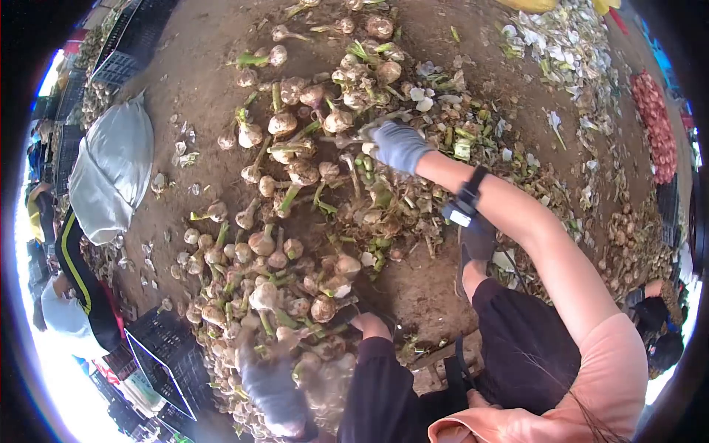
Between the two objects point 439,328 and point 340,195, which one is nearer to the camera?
point 340,195

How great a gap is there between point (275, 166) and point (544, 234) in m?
0.555

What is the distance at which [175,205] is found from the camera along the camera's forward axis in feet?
1.846

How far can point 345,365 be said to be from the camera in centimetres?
47.2

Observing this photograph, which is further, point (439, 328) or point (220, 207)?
point (439, 328)

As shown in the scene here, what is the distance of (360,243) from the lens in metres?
0.531

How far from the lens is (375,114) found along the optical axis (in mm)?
476

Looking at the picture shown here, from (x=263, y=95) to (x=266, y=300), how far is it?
49.8 centimetres

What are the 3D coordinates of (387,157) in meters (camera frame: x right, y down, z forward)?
(0.044, -0.118, 0.385)

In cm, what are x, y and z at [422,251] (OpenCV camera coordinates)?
(14.5, 6.3, 53.4)

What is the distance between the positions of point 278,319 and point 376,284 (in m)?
0.253

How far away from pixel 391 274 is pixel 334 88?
1.537 ft

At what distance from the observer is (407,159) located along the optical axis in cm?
36.4

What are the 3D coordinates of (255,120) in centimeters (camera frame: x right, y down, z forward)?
(-27.8, -27.2, 49.9)

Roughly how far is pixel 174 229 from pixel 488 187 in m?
0.876

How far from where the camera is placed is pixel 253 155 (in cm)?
51.3

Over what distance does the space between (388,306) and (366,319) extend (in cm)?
9.3

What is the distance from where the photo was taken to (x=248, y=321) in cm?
45.5

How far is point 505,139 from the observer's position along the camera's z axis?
0.482 metres

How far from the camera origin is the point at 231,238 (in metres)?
0.557
